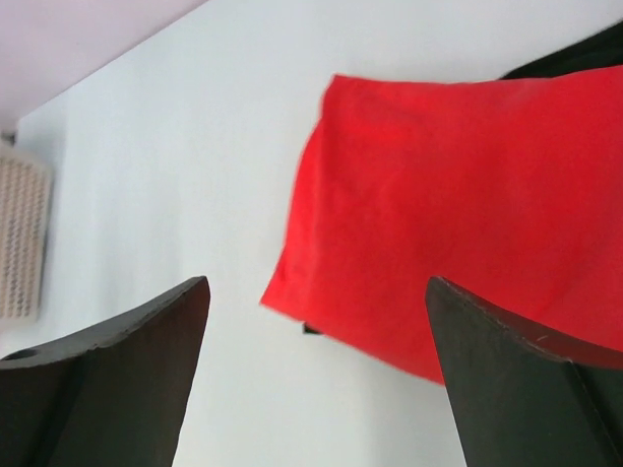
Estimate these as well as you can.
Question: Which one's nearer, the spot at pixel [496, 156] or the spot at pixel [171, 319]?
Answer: The spot at pixel [171, 319].

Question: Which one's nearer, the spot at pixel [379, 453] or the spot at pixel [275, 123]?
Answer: The spot at pixel [379, 453].

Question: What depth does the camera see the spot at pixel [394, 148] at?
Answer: 14 inches.

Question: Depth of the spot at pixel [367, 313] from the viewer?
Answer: 13 inches.

